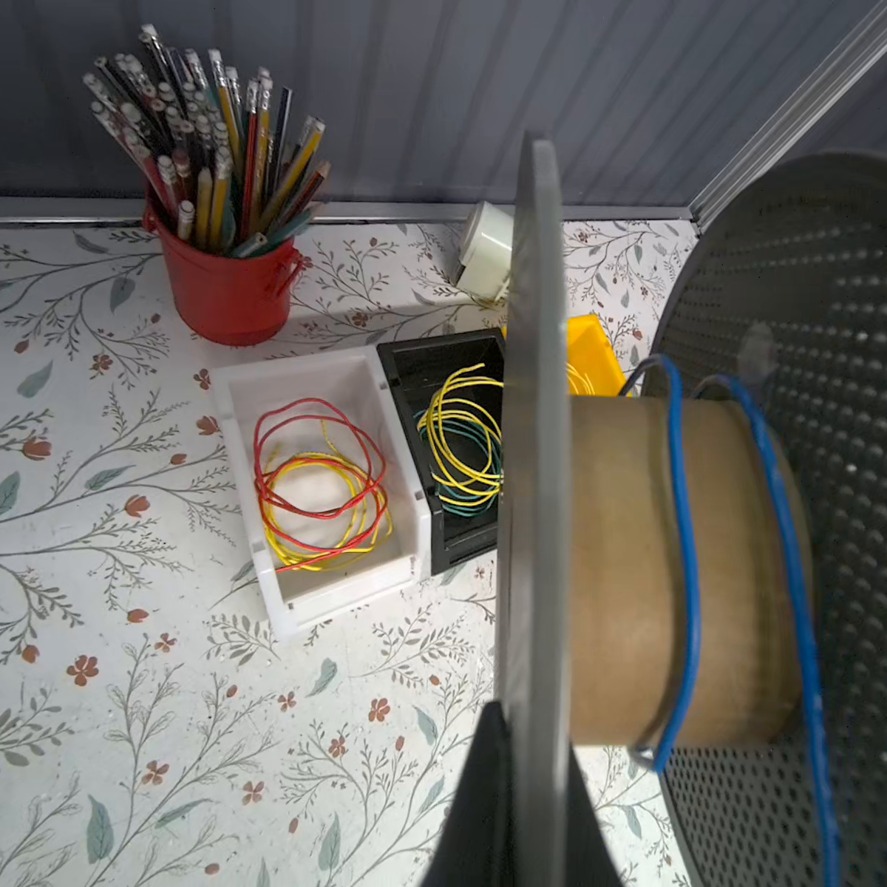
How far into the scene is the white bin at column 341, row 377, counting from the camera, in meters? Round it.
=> 0.41 meters.
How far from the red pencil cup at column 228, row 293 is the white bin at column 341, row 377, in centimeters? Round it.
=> 10 centimeters.
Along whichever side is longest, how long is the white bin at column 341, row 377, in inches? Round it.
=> 7 inches.
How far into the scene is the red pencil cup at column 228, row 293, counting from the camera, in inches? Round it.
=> 15 inches.
